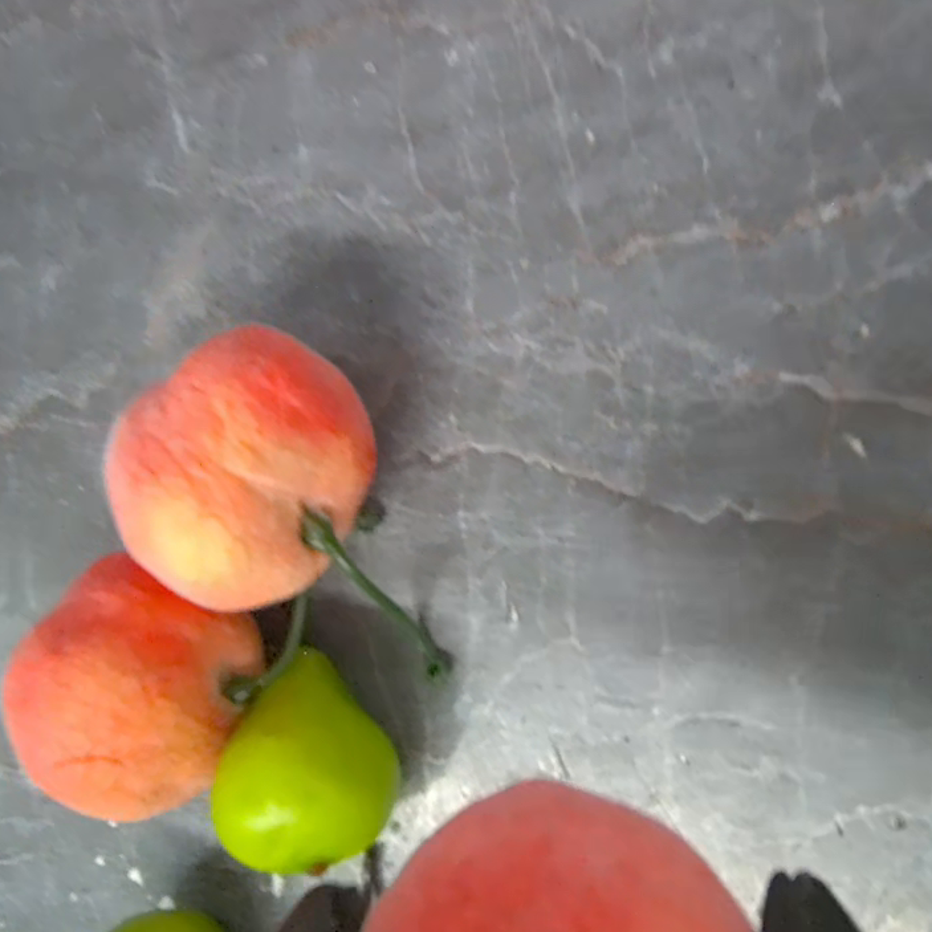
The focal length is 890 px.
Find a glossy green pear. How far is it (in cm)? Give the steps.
Location: (302, 798)
Endpoints: (246, 712), (353, 855)
Span in pixels = √((353 - 246)² + (855 - 712)²) = 179 px
Actual span ≈ 2.8 cm
Depth = focal length · actual span / span in pixels = 890 · 2.8 / 179 = 13.9 cm
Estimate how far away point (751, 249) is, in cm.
14.5
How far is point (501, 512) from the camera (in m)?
0.160
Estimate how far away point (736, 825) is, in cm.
14.9
